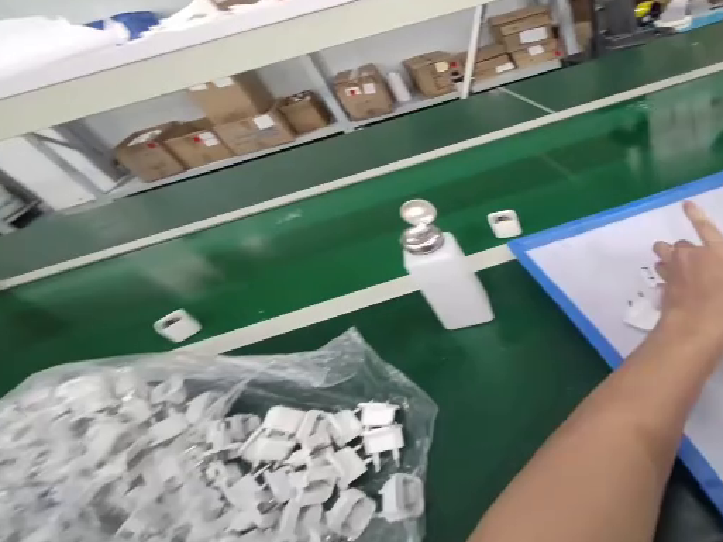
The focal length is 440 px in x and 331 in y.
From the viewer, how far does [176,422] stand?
541 mm

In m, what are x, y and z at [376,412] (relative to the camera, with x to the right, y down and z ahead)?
(0.020, 0.169, 0.482)

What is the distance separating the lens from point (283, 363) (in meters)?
0.439

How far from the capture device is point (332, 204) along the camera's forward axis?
3.024ft

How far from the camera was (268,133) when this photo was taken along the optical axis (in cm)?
303.3

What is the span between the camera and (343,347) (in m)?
0.431

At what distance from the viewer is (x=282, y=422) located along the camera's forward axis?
509 mm

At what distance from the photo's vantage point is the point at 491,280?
1.797 feet

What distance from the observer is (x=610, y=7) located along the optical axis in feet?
3.596

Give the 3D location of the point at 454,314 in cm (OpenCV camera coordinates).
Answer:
(10.2, 6.0, 49.9)

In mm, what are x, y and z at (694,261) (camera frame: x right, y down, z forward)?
(285, -5, 348)

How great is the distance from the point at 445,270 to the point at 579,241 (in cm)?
19.9

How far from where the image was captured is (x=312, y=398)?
52.8cm
